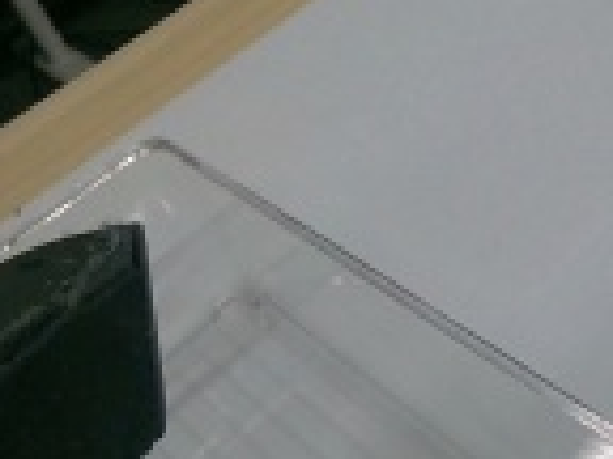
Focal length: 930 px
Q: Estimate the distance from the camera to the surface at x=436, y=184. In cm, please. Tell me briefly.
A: The depth is 37.8 cm.
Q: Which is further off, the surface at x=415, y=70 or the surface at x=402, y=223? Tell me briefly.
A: I'd go with the surface at x=415, y=70.
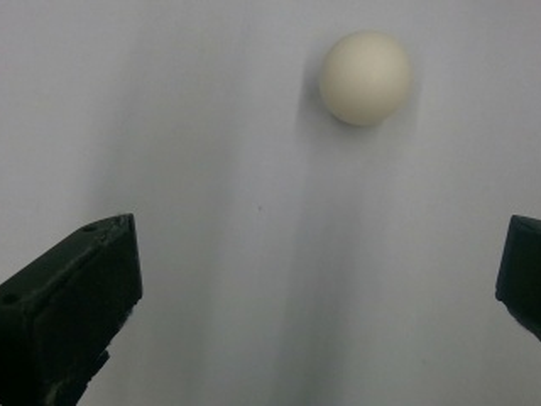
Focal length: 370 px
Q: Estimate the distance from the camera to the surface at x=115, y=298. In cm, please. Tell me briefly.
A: The depth is 7.9 cm.
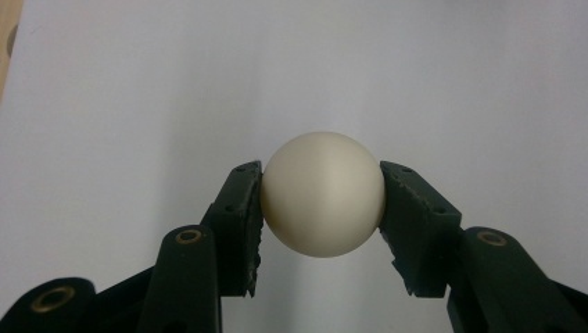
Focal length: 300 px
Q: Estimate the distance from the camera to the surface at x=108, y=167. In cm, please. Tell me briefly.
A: The depth is 24.5 cm.
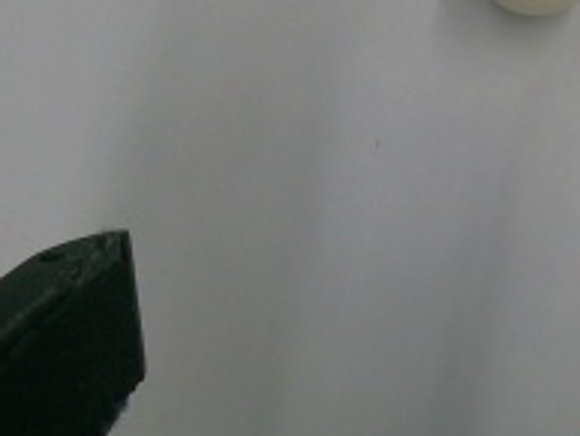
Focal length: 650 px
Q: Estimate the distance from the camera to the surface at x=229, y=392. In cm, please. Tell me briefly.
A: The depth is 22.9 cm.
